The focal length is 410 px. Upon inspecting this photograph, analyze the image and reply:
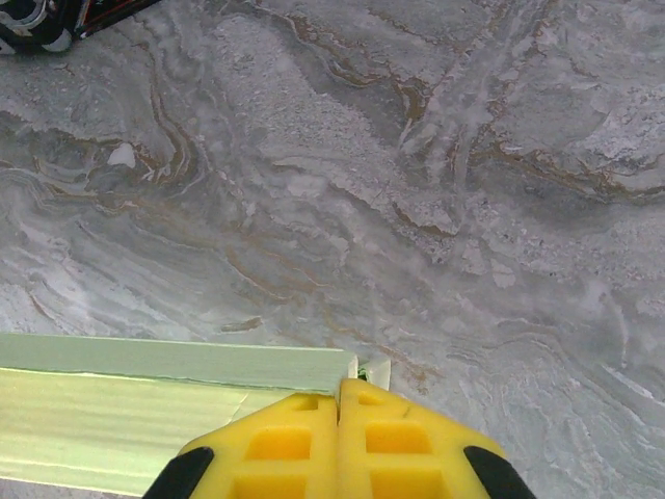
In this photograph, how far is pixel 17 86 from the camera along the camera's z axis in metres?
0.310

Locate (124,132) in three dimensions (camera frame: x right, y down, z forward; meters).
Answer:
(-0.148, -0.083, 0.283)

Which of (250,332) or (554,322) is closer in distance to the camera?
(554,322)

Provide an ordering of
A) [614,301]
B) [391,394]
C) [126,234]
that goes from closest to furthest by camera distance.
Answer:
[391,394] → [614,301] → [126,234]

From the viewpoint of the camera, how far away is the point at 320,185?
250 millimetres

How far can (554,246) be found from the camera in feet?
0.720

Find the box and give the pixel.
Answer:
[157,417]

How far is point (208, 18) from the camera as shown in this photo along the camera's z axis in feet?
0.978

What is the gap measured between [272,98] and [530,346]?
0.714ft

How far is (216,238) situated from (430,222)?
130mm

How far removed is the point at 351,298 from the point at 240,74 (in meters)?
0.175

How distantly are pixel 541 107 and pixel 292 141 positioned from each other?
0.153m

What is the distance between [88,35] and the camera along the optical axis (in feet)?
1.022

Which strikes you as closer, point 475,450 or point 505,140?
point 475,450

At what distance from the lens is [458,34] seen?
0.860 feet

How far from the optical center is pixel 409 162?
245 millimetres

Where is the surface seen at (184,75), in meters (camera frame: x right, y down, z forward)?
(-0.107, -0.125, 0.288)

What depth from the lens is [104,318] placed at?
0.819 feet
